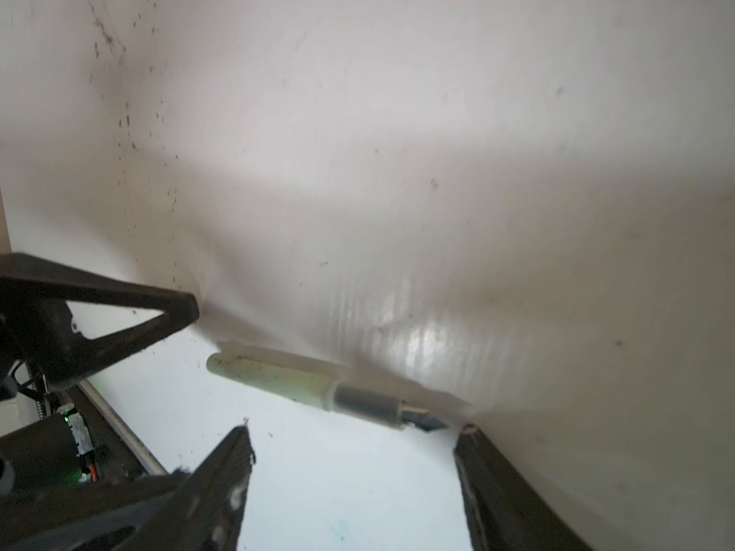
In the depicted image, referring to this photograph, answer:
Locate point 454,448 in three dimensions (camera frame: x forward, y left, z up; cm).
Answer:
(10.3, -2.8, -5.3)

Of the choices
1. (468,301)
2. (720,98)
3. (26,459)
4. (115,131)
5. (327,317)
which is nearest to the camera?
(720,98)

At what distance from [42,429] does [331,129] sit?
372 millimetres

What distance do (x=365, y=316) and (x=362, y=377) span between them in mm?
23

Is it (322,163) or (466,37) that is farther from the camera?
(322,163)

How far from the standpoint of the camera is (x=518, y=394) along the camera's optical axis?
0.09 meters

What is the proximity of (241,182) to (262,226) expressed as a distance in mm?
20

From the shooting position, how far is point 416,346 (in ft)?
0.34

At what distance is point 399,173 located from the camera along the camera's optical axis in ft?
0.30

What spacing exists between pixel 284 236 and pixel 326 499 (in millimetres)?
112

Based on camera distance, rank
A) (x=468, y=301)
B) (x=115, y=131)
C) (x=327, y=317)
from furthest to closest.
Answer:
(x=115, y=131) > (x=327, y=317) > (x=468, y=301)

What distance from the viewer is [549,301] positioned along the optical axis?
0.263 feet

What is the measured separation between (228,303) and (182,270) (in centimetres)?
4.1

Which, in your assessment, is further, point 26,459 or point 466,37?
point 26,459

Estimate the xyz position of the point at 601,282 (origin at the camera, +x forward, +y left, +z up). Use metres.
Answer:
(0.074, -0.054, -0.001)

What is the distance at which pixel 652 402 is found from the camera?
0.244ft

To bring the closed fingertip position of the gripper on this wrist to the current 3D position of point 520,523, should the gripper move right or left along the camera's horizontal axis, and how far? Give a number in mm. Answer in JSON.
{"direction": "right", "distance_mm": 34}

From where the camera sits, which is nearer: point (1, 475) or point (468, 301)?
point (468, 301)

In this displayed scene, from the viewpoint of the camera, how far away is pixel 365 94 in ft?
0.30

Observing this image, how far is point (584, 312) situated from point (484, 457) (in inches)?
1.62

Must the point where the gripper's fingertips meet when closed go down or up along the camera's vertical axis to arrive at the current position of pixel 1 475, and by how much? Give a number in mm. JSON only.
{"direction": "down", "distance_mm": 27}

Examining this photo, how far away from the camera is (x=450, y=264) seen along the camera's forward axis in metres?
0.09

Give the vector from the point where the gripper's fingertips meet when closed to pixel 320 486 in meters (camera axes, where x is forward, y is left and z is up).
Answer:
(0.046, 0.016, -0.041)

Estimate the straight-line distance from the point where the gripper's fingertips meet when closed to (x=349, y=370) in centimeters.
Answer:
2.7

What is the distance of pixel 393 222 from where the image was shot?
96mm

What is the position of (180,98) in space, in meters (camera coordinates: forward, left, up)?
(0.140, 0.089, 0.078)

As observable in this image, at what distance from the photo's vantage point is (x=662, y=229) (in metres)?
0.07
